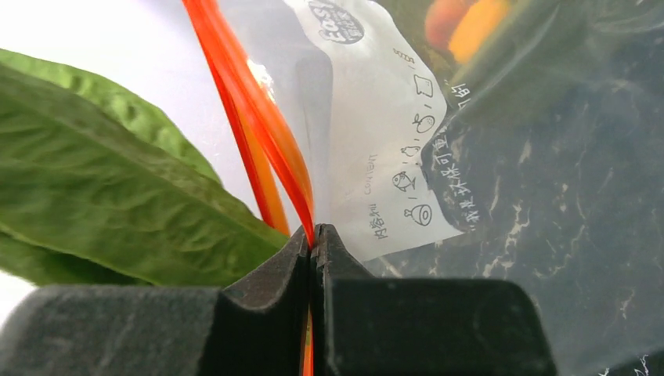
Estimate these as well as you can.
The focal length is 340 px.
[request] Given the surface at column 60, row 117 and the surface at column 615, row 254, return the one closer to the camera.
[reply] The surface at column 60, row 117
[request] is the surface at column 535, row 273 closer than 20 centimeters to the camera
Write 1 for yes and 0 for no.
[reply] 0
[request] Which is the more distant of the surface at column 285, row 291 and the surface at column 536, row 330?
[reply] The surface at column 285, row 291
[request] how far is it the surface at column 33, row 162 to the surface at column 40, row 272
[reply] Roughly 3.4 centimeters
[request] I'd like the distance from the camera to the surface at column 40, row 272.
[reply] Roughly 10.1 centimeters
